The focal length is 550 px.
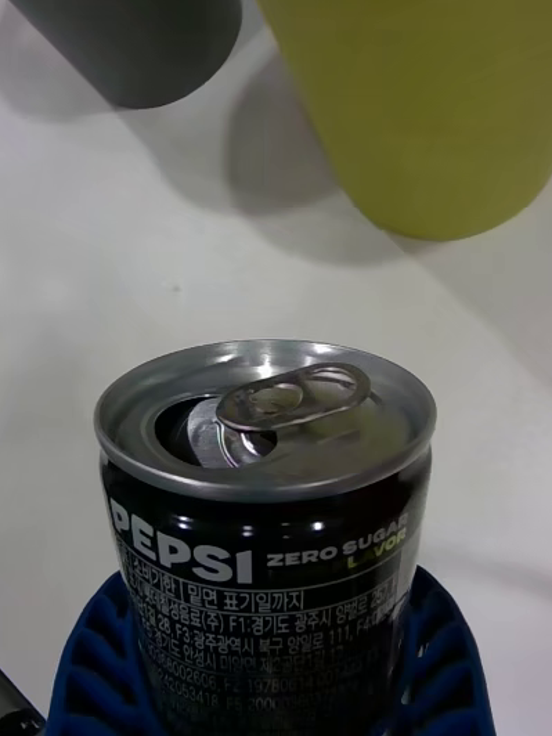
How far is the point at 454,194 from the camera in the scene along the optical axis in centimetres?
31.7

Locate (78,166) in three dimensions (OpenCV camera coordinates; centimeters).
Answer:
(-17.8, -18.1, 48.9)

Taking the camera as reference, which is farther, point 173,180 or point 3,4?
point 3,4

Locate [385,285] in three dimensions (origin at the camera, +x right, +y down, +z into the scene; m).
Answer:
(0.076, -0.057, 0.385)

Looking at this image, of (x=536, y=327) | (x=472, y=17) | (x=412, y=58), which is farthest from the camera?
(x=536, y=327)

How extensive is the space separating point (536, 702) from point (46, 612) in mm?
329

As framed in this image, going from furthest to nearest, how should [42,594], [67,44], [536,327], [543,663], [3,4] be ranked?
[3,4] > [67,44] > [42,594] > [536,327] > [543,663]

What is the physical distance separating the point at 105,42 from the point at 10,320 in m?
0.235

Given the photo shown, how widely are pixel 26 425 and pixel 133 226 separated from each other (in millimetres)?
186

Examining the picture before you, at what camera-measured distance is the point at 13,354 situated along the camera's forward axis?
0.457 m

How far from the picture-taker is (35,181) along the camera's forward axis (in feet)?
1.638

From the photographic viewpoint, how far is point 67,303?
0.455 m

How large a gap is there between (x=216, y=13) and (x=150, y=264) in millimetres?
208

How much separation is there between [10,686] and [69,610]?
0.073 m

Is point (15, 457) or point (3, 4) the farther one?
point (3, 4)

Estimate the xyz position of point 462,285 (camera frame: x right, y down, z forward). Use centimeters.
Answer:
(12.6, -5.5, 37.1)

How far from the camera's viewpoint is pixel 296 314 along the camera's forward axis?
1.305 ft

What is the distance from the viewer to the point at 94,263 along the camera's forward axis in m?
0.458

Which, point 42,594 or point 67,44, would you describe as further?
point 67,44

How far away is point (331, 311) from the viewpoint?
391mm

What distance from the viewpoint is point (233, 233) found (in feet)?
1.409

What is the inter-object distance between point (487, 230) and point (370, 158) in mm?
119

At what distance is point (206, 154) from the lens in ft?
1.491
